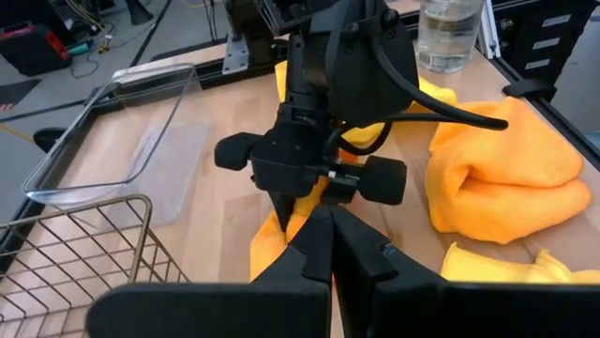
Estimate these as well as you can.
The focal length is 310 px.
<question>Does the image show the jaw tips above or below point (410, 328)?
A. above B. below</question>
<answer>A</answer>
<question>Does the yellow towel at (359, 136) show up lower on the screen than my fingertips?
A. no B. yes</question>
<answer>A</answer>
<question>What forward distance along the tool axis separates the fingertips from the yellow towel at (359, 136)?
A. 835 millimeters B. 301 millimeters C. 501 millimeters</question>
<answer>B</answer>
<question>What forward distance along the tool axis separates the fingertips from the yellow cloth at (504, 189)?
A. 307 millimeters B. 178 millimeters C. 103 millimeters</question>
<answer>B</answer>
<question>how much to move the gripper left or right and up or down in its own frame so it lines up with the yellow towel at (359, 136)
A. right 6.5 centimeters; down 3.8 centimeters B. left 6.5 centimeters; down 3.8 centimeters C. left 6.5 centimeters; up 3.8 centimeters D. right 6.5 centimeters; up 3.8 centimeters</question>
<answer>A</answer>
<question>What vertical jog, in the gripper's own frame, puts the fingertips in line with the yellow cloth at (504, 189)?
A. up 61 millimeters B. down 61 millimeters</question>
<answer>B</answer>
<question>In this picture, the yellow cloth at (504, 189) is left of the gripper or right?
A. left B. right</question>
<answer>B</answer>
